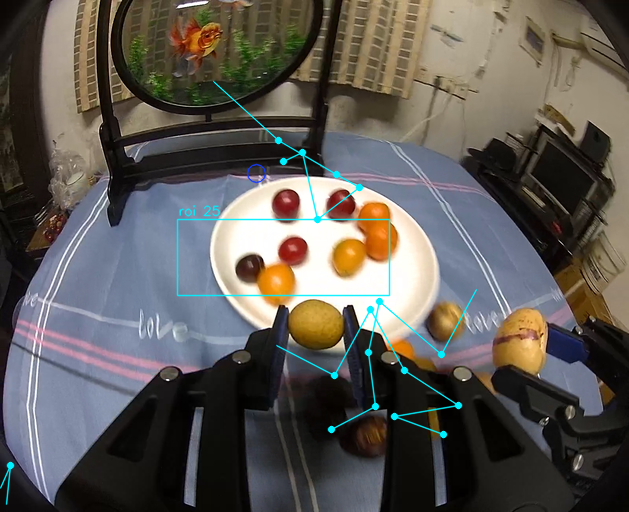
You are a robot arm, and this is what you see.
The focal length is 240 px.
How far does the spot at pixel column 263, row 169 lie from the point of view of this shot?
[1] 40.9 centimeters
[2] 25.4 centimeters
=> 1
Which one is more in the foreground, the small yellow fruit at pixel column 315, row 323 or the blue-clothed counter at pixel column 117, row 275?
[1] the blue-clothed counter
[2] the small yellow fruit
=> 2
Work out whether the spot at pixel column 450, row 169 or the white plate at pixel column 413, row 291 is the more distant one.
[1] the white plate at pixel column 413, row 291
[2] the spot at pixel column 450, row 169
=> 2
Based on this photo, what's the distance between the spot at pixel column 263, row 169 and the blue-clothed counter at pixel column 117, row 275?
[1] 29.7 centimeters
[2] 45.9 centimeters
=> 1
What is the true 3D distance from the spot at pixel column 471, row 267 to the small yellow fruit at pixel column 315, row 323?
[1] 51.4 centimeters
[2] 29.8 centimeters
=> 2
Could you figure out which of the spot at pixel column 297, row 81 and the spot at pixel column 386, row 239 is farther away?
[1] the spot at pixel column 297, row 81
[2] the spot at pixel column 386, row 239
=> 1
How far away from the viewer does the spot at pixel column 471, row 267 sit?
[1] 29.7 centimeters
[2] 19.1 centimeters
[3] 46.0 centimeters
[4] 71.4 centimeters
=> 1
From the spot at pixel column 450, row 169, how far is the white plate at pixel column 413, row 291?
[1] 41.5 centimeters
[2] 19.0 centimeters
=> 1
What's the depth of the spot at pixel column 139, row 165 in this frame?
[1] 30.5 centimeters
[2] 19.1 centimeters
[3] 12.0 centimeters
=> 1
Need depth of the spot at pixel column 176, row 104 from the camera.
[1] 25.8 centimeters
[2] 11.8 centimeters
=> 1
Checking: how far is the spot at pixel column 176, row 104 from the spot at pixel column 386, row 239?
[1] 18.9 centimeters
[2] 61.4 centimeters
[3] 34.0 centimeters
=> 3
